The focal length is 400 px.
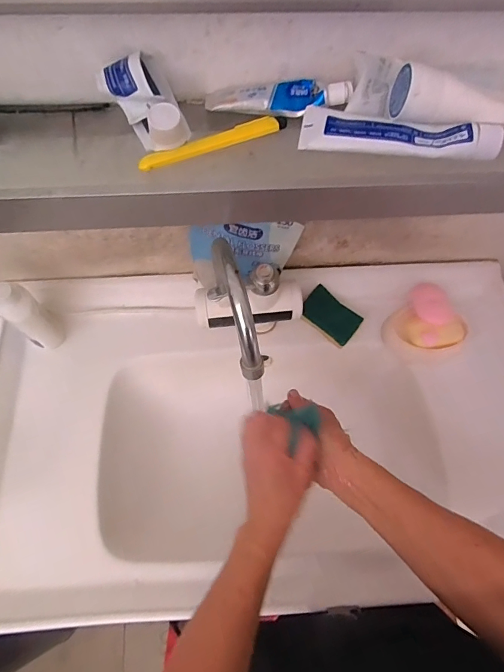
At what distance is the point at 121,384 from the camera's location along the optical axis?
0.60 m

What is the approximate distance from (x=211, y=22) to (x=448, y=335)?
0.50m

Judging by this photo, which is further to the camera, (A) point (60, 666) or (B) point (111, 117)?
(A) point (60, 666)

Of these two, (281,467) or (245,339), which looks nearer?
(245,339)

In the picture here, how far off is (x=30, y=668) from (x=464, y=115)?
1572mm

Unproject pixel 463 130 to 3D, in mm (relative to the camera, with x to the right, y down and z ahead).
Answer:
(175, -170, 331)

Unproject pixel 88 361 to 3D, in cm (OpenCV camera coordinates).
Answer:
(-25.4, 3.9, 62.1)

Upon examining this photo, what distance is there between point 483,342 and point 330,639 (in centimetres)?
47.5

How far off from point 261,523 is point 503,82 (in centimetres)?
47.7

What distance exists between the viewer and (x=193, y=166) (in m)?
0.34

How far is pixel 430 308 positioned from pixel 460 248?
0.380 ft

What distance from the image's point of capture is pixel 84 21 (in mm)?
311

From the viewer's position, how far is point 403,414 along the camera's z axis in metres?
0.64

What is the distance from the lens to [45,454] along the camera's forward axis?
1.879 feet

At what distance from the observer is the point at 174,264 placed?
2.024ft

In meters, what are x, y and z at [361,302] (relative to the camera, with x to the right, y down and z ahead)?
(0.184, -0.057, 0.670)

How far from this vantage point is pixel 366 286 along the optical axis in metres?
0.67

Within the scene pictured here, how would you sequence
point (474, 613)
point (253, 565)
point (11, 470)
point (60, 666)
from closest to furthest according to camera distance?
point (474, 613)
point (253, 565)
point (11, 470)
point (60, 666)

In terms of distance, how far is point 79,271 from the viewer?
62.2cm

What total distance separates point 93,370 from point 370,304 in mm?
459

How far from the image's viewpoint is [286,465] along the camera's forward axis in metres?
0.42

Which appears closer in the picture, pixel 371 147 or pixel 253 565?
pixel 371 147

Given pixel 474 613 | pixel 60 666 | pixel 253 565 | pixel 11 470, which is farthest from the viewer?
pixel 60 666
